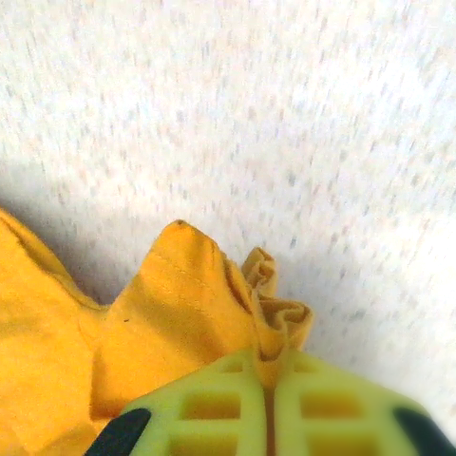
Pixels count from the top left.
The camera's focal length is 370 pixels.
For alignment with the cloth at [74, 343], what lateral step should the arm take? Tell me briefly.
From here, 10.1 cm to the left.

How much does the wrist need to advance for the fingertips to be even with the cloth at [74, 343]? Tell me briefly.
Around 7.8 cm forward.

